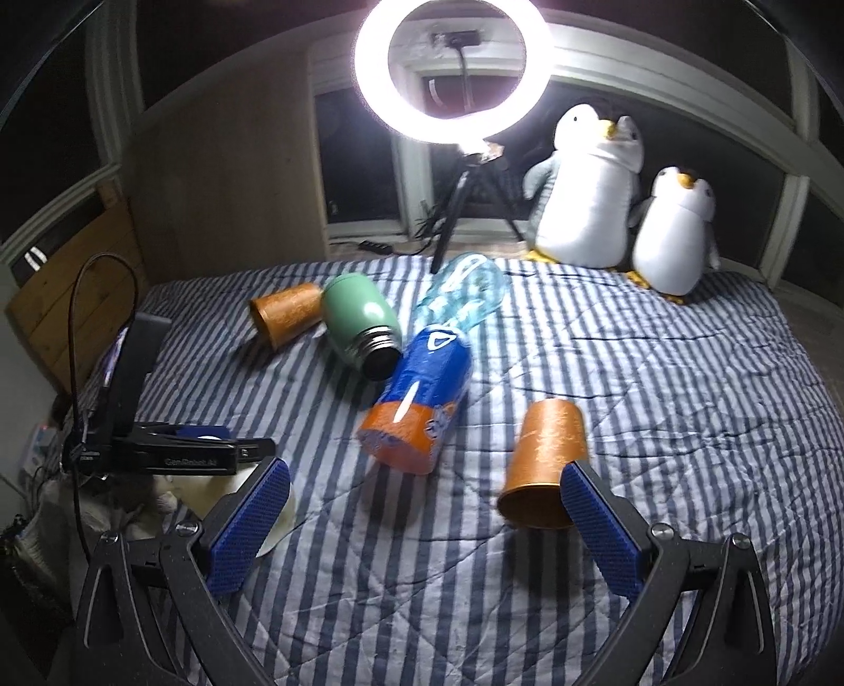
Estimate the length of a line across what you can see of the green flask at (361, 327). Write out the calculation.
Physical span ≈ 7.2 cm
Edges: (334, 347), (390, 307)
Apparent span = sqrt((390 - 334)^2 + (347 - 307)^2) = 69 px
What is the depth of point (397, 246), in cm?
58.8
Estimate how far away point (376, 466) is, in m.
0.281
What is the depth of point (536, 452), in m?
0.212
